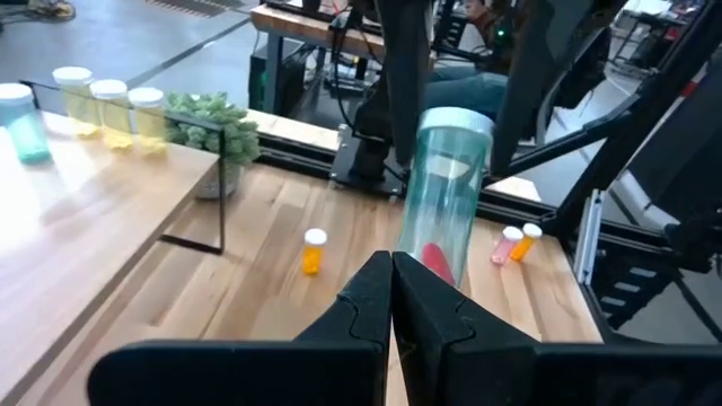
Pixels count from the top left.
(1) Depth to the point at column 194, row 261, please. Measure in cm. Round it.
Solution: 45 cm
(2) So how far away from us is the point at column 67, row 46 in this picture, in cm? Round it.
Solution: 262 cm
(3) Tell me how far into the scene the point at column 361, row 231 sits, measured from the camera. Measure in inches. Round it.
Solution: 22 in
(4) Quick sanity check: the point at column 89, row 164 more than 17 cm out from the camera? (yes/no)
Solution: Yes
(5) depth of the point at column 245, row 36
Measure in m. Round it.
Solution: 3.59 m
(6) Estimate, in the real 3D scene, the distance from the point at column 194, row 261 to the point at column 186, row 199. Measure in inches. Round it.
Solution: 6 in
